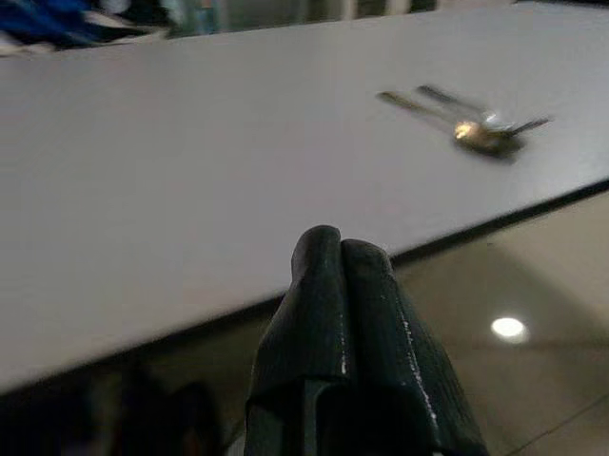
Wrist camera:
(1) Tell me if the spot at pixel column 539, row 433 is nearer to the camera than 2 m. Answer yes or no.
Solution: yes
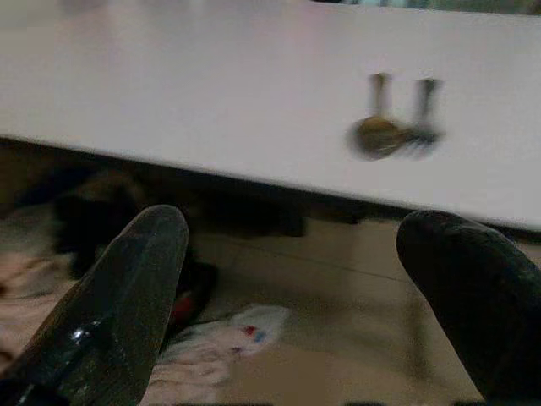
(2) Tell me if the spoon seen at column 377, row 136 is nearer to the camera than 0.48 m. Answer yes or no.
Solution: yes
